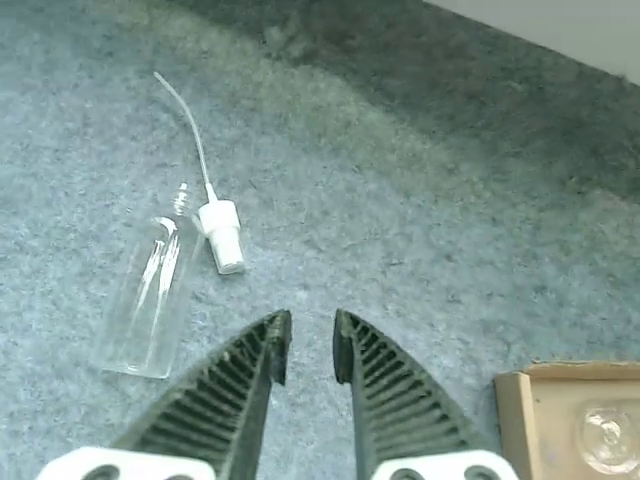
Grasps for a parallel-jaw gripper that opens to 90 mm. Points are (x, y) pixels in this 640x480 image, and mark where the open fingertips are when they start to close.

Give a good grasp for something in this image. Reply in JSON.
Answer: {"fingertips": [[192, 251], [260, 230]]}

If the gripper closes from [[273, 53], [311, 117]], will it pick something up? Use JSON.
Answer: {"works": false, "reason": "finger_hits_object"}

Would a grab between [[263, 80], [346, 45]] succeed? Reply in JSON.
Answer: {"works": false, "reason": "slips"}

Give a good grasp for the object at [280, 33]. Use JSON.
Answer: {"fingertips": [[262, 30], [315, 65]]}

